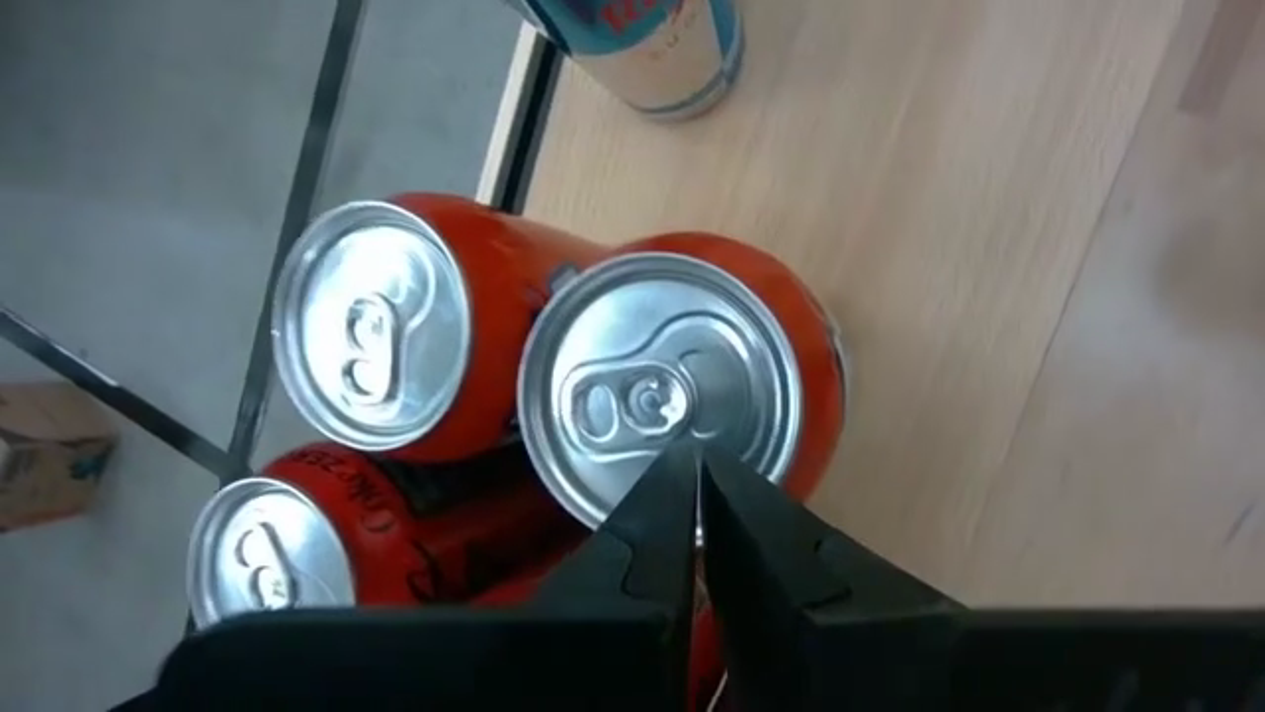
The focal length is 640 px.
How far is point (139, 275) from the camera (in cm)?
164.1
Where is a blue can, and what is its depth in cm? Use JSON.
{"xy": [657, 48], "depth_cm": 18.1}
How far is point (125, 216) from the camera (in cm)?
165.2
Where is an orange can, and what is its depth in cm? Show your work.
Pixel: (420, 277)
Endpoints: (379, 449), (464, 200)
Size in pixels = √((464 - 379)² + (449 - 200)²) = 263 px
True size ≈ 5.8 cm
Depth = focal length · true size / size in pixels = 640 · 5.8 / 263 = 14.1 cm
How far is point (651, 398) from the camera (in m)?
0.112
